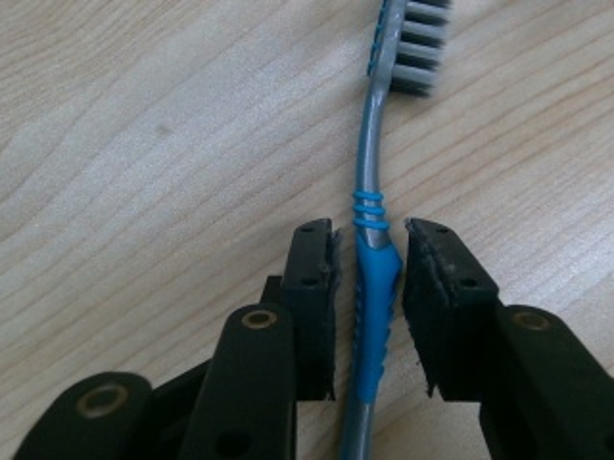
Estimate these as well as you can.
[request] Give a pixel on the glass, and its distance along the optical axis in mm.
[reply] Not in view.
